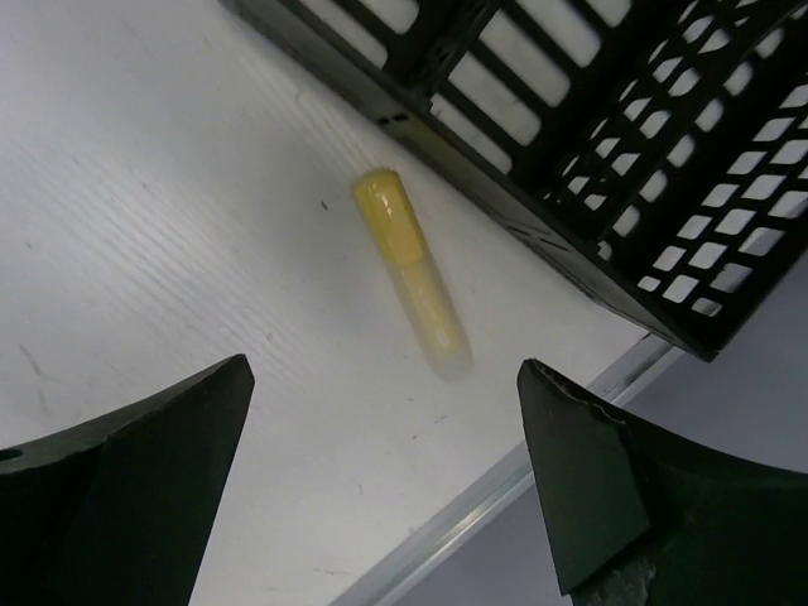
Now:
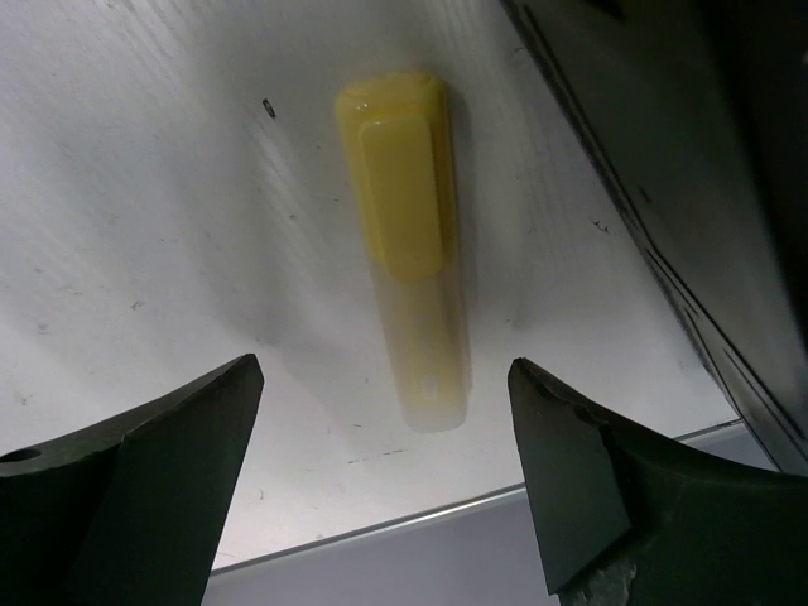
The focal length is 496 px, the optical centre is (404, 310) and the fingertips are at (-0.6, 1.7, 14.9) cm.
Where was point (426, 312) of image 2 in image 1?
[422, 282]
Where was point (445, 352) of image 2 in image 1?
[441, 306]
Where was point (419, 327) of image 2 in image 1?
[422, 293]
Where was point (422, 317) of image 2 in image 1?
[421, 286]
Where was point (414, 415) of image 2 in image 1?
[440, 365]
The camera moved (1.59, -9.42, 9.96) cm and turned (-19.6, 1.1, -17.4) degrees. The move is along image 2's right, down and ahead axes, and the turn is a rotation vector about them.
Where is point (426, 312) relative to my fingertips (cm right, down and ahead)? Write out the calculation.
Match in image 1: (422, 282)
Lens distortion: small
Without the rotation = (422, 282) rotated by (19.6, -1.1, 17.4) degrees = (449, 110)
Parallax in y = 110 - 312 = -202 px
Pixels from centre = 110 - 310 = -200 px
Depth = (focal length · move down - pixels from centre · move ahead) / parallax = (496 · (-9.42) - (-200) · 9.96) / (-202) = (-4672.32 - (-1992)) / (-202) = -2680.32 / (-202) = 13.3 cm
Right of the camera = (x - centre x) · depth / focal length = (426 - 404) · 13.3 / 496 = 0.6 cm
Down from the camera = (y - centre y) · depth / focal length = (312 - 310) · 13.3 / 496 = 0.1 cm
From the fingertips = (right, down, depth) - fingertips = (0.6, 0.1, 13.3) - (-0.6, 1.7, 14.9) = (1.2, -1.6, -1.6) cm
Between the fingers? no
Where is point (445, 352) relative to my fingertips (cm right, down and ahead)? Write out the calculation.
Match in image 1: (441, 306)
Lens distortion: small
Without the rotation = (441, 306) rotated by (19.6, -1.1, 17.4) degrees = (460, 143)
Parallax in y = 143 - 352 = -209 px
Pixels from centre = 143 - 310 = -167 px
Depth = (focal length · move down - pixels from centre · move ahead) / parallax = (496 · (-9.42) - (-167) · 9.96) / (-209) = (-4672.32 - (-1663.32)) / (-209) = -3009 / (-209) = 14.4 cm
Right of the camera = (x - centre x) · depth / focal length = (445 - 404) · 14.4 / 496 = 1.2 cm
Down from the camera = (y - centre y) · depth / focal length = (352 - 310) · 14.4 / 496 = 1.2 cm
From the fingertips = (right, down, depth) - fingertips = (1.2, 1.2, 14.4) - (-0.6, 1.7, 14.9) = (1.8, -0.5, -0.5) cm
Between the fingers? yes
